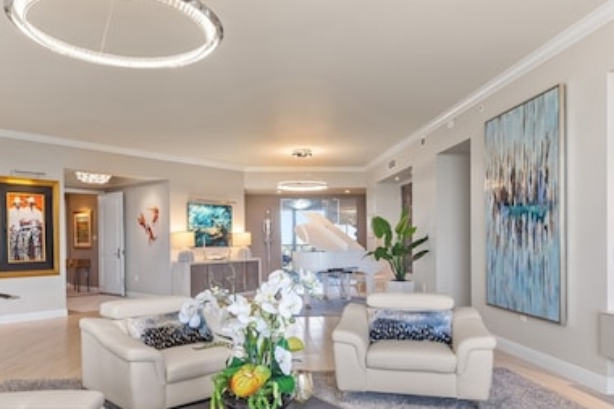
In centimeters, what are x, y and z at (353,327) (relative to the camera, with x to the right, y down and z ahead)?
(37, 102, 373)

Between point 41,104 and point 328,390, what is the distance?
4926 mm

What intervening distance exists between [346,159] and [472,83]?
4.75 meters

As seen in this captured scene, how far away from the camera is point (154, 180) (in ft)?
30.0

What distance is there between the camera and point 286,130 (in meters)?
7.24

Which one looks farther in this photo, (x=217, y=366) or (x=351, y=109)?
(x=351, y=109)

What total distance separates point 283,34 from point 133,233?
7455 mm

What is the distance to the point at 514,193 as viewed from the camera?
4930 mm

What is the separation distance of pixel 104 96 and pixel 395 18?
11.7 feet

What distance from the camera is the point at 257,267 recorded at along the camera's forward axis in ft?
34.5

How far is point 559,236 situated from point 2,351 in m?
5.97

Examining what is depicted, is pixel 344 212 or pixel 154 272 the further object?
pixel 344 212

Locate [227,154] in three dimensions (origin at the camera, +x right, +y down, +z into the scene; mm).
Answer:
(-1617, -971, 9112)

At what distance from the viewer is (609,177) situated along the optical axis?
384cm

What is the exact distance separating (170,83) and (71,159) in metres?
3.69

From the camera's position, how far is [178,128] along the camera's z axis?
7043mm

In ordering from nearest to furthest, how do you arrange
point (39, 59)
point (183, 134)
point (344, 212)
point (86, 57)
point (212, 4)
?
point (86, 57) → point (212, 4) → point (39, 59) → point (183, 134) → point (344, 212)

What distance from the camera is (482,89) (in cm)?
559

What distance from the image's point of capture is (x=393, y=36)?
4.08 m

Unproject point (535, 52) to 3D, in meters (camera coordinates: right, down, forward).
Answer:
(2.13, -1.40, 4.59)

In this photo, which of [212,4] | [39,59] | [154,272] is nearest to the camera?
[212,4]

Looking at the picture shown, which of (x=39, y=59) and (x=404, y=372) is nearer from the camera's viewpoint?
(x=404, y=372)

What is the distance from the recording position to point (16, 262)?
6.95 m
